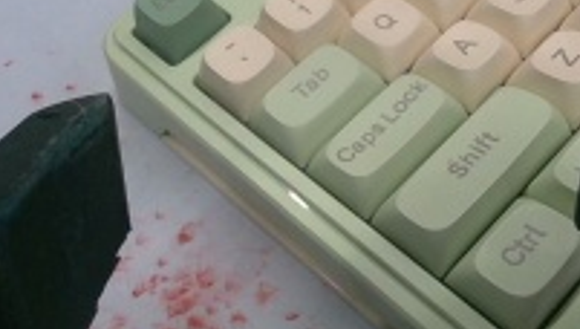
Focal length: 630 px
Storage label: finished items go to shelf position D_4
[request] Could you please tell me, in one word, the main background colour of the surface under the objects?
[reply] White
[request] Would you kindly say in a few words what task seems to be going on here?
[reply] Reaching toward a keyboard
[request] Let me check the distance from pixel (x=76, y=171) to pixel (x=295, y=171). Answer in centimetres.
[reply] about 5.3 centimeters
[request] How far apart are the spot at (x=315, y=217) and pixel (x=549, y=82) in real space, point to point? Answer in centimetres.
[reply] about 5.4 centimeters
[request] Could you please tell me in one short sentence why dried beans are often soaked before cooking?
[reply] Soaking softens dried beans so that they cook faster and more evenly.
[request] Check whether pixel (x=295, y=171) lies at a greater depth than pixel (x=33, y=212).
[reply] yes
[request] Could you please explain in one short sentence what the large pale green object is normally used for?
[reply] It is normally used for typing on a computer.
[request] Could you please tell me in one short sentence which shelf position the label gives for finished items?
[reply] The label gives shelf position D_4 for finished items.
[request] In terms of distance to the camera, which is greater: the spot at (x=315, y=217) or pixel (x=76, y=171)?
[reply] the spot at (x=315, y=217)
